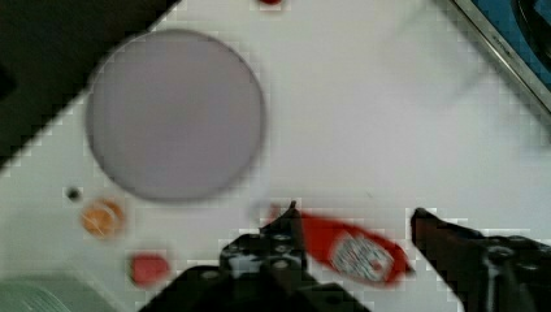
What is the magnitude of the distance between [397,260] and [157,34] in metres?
0.42

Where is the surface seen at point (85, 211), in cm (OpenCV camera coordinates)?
(-26.2, 7.6, 53.6)

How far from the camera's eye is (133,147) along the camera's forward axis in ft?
1.72

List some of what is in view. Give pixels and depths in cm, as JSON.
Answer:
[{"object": "ketchup bottle", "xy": [355, 250], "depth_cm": 51.1}]

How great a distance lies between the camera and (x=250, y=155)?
54.0 centimetres

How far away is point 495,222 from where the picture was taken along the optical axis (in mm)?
555

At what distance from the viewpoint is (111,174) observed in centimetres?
53.1

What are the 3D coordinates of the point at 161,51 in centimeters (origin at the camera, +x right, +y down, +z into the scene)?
(-15.6, -13.2, 52.0)

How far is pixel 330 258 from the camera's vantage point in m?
0.51

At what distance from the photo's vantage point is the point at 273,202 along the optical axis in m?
0.55

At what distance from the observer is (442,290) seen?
1.820ft

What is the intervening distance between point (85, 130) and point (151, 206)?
0.13 metres

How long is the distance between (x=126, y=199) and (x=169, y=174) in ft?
0.23

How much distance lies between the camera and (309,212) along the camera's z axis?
21.41 inches

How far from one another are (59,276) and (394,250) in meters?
0.44
